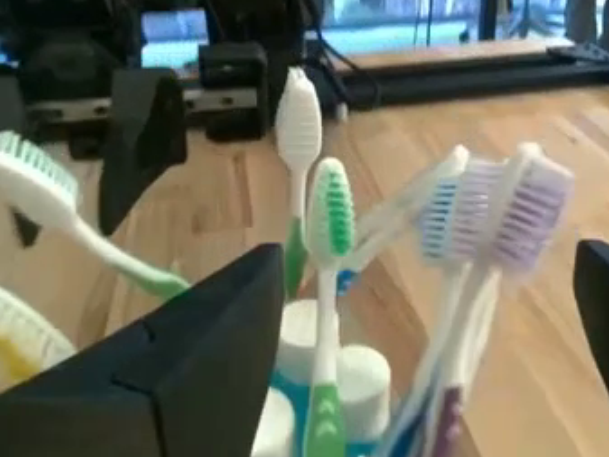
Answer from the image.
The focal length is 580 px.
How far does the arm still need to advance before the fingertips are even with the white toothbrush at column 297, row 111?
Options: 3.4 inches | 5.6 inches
3.4 inches

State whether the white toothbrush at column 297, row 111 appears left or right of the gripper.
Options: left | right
left

